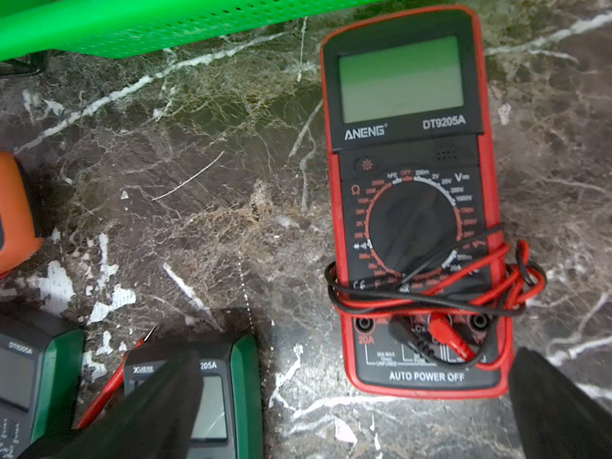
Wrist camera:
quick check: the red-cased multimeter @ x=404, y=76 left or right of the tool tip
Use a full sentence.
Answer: To grasp the red-cased multimeter @ x=404, y=76, the jaws have to slide right.
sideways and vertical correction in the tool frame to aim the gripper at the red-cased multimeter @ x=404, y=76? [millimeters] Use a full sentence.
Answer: It's 25 mm to the right and 58 mm up in the gripper's frame.
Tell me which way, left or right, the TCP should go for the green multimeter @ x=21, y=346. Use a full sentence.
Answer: To bring the tool in line with the green multimeter @ x=21, y=346, nudge it left.
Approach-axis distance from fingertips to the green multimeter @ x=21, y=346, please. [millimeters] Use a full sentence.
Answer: In the gripper's forward direction, the gap from the tips to the green multimeter @ x=21, y=346 measures 94 mm.
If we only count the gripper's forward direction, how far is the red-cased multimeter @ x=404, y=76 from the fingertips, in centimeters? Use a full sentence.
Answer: Ignoring sideways offset, the red-cased multimeter @ x=404, y=76 is ahead of the fingertips along the approach axis by 11.6 cm.
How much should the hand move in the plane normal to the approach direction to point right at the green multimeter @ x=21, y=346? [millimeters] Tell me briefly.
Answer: Move 235 mm to the left and 110 mm down.
